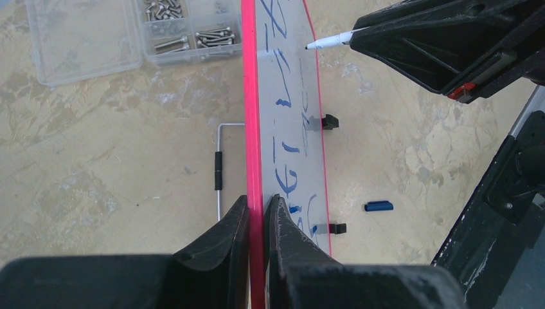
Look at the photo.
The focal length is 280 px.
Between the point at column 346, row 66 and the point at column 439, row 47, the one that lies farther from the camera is the point at column 346, row 66.
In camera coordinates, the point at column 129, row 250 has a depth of 35.5 cm.
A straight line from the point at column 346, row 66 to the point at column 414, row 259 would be 31.4 cm long.
